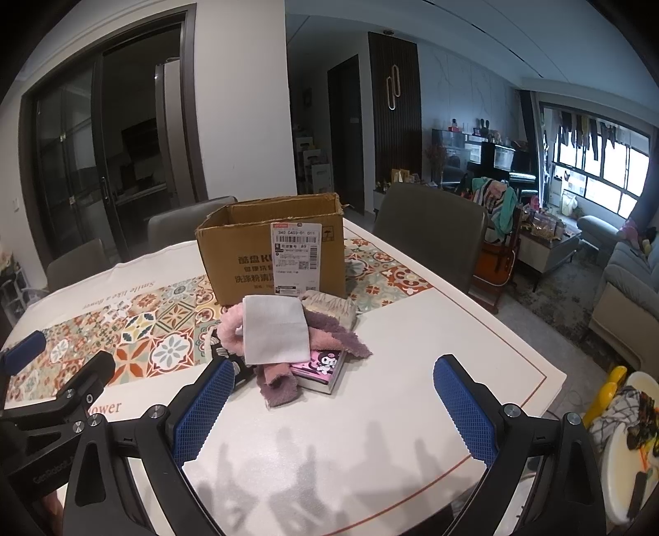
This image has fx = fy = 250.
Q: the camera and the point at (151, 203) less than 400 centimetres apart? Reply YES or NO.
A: YES
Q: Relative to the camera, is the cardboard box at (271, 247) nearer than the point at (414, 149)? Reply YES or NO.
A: YES
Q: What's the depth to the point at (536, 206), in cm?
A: 196.5
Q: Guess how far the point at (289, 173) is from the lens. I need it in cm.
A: 152.8
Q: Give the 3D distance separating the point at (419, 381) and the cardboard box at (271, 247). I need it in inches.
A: 10.8
